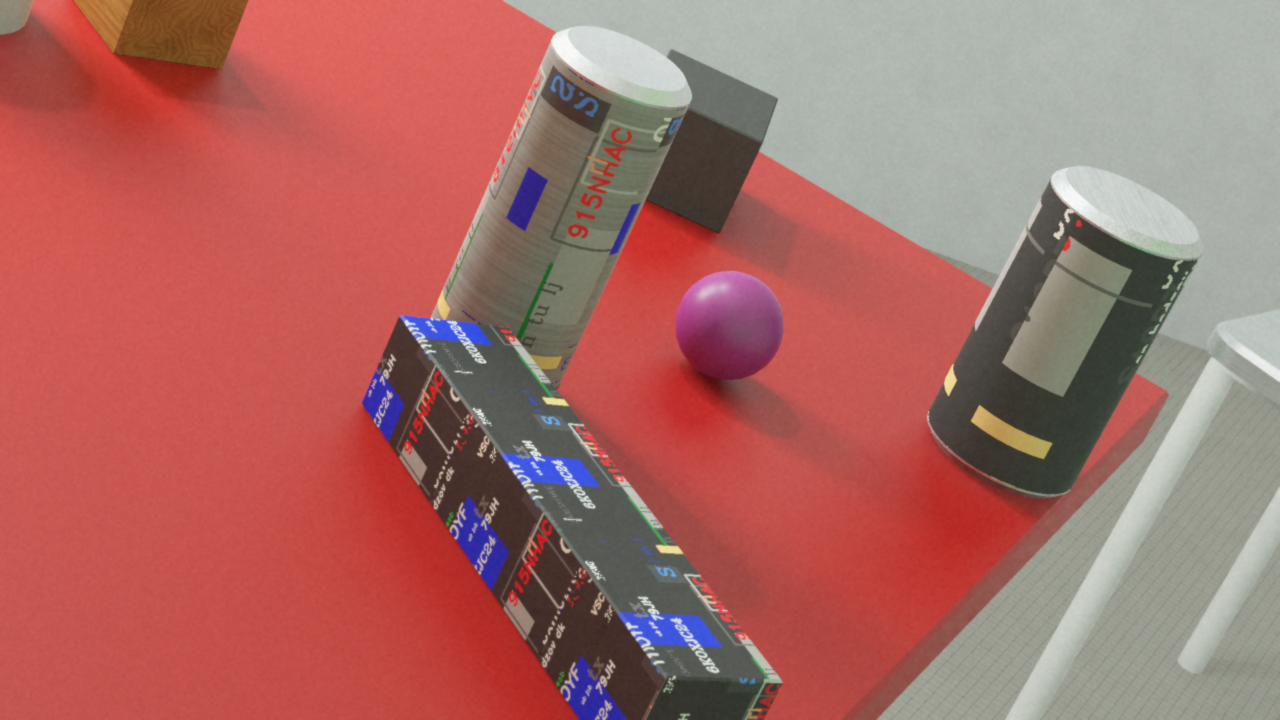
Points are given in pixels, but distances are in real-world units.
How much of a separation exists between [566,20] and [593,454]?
2716mm

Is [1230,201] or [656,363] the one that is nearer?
[656,363]

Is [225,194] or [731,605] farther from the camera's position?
[225,194]

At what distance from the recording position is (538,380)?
100.5 cm

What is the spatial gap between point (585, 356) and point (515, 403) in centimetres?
14.9

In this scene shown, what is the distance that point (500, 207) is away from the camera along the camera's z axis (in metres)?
1.03

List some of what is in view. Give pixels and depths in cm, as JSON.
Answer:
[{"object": "box", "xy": [711, 145], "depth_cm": 127.8}, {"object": "ball", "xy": [729, 325], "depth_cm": 113.4}]

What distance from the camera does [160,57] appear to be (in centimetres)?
120.6

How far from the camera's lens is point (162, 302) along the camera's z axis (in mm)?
1026

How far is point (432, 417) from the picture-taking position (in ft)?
3.23

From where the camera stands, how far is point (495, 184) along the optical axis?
103.9 cm

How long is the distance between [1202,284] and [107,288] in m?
3.02

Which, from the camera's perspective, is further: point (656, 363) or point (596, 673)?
point (656, 363)

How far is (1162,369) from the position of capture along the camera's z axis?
380.7cm

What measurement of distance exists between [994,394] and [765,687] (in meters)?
0.30

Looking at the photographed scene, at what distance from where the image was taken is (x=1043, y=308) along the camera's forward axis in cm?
114.9

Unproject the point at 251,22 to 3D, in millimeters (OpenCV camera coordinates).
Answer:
(-170, -147, 1284)

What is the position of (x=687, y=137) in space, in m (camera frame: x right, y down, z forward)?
(0.021, -0.097, 1.278)
